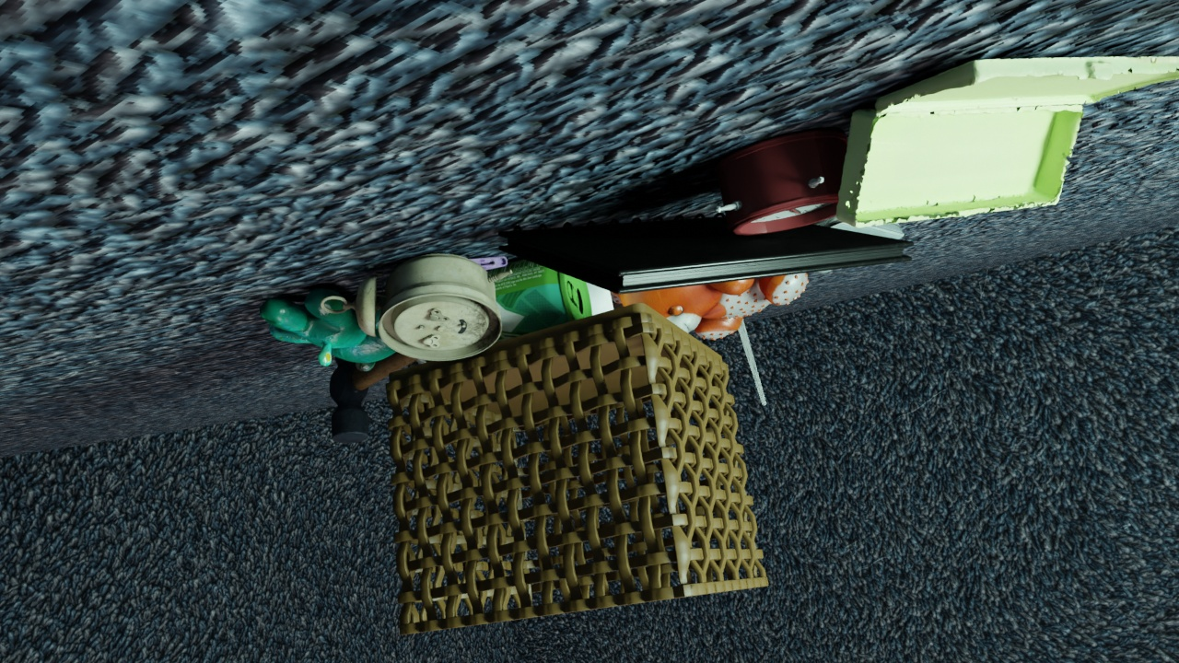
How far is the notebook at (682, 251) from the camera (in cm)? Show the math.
Edges: (533, 262), (905, 241)
Physical span ~ 25.5 cm
Apparent span = sqrt((905 - 533)**2 + (262 - 241)**2) = 373 px
Focal length ~ 850 px
Distance from the camera = focal length * physical span / apparent span = 850 * 25.5 / 373 = 58.1 cm
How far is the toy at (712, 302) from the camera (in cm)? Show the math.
Edges: (620, 303), (808, 281)
Physical span ~ 19.0 cm
Apparent span = sqrt((808 - 620)**2 + (303 - 281)**2) = 189 px
Distance from the camera = focal length * physical span / apparent span = 850 * 19.0 / 189 = 85.4 cm
